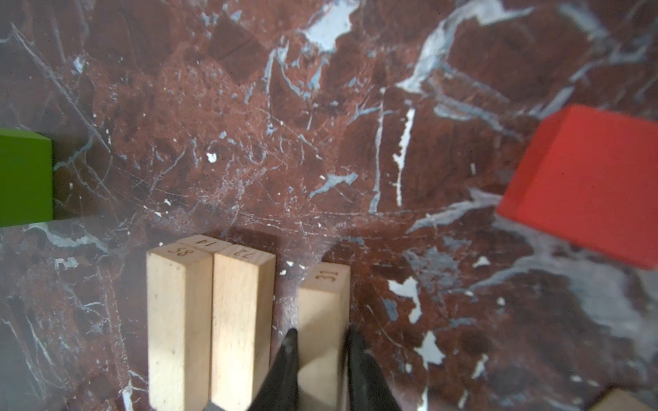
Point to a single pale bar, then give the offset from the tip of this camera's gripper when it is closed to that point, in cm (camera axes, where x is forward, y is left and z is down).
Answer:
[324, 306], offset (-1.7, -0.2, -2.0)

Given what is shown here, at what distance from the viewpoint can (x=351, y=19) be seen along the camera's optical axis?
0.285 feet

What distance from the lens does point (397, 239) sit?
0.295 ft

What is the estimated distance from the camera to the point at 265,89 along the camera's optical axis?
0.103 m

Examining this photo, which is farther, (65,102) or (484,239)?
(65,102)

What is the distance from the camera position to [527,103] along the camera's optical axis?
0.071 m

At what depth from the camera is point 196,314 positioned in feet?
0.334

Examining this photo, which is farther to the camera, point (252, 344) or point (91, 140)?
point (91, 140)

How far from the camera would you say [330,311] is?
0.077 metres

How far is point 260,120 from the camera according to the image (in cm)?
10.6

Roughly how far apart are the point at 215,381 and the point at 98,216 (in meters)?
0.136

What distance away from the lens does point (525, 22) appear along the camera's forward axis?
6.9 centimetres

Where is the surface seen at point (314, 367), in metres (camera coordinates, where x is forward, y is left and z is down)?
(0.079, 0.002, 0.051)

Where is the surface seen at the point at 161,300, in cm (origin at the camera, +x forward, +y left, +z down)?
(10.1, 6.9, 3.8)

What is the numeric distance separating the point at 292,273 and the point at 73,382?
257 millimetres

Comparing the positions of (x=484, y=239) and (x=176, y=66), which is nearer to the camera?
(x=484, y=239)

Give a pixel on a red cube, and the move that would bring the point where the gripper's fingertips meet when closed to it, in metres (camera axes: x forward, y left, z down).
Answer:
(583, 185), offset (-0.037, -0.066, -0.056)

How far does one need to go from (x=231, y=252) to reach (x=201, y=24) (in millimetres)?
104

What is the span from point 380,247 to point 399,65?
0.064 meters
